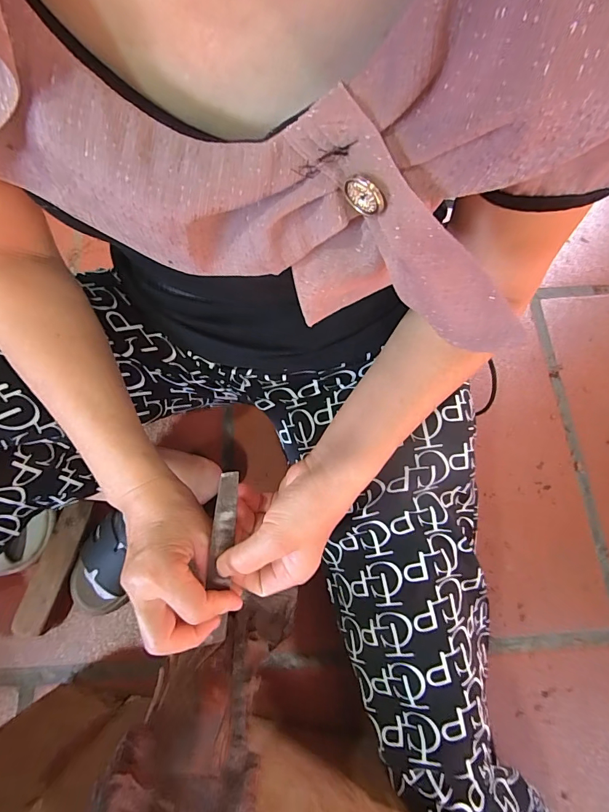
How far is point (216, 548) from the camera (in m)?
0.296
